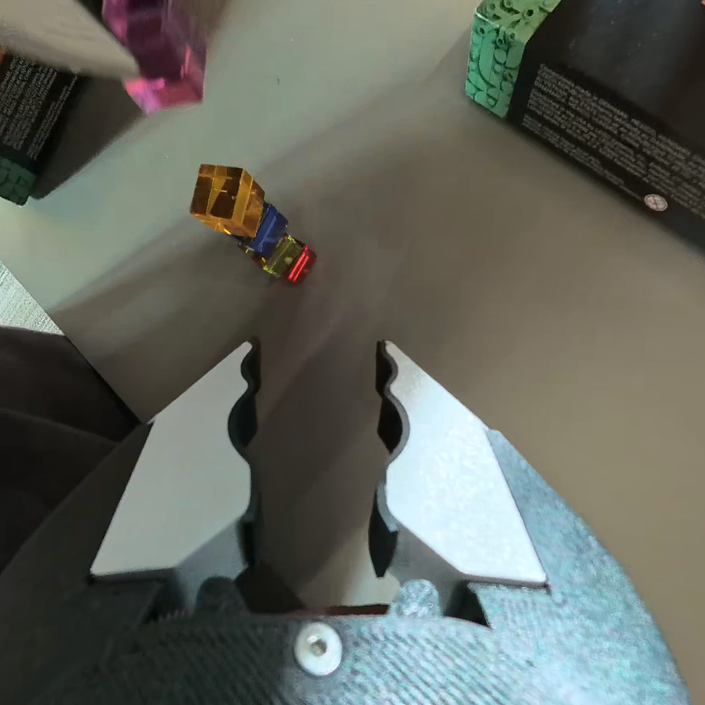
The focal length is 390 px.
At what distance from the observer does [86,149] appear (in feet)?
1.08

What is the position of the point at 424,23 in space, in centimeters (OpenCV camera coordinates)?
(4.4, -21.1, 27.5)

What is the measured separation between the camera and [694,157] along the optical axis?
0.19 metres

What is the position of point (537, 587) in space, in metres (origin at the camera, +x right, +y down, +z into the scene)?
(0.029, 0.037, 0.061)

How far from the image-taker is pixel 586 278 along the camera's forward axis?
241 mm

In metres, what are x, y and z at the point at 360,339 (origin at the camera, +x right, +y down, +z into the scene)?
(0.004, -0.007, 0.265)

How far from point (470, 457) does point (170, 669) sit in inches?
2.55

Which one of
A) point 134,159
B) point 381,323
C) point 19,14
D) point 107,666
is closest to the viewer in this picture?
point 107,666

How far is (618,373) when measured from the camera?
23.2cm

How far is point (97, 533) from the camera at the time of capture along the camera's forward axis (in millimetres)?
62

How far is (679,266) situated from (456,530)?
0.783 ft

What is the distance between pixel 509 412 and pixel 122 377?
0.948 ft

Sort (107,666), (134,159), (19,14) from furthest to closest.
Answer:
1. (134,159)
2. (19,14)
3. (107,666)

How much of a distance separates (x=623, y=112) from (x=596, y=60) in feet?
0.08

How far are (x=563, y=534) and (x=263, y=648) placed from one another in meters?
0.05

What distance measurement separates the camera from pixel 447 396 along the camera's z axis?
0.346 feet

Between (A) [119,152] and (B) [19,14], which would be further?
(A) [119,152]

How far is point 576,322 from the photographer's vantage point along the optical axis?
239 mm

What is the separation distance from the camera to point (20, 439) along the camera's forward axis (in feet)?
0.71

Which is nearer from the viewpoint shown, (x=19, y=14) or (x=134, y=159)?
(x=19, y=14)

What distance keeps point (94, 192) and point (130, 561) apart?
1.195 feet

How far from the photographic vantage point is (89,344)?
31.3cm
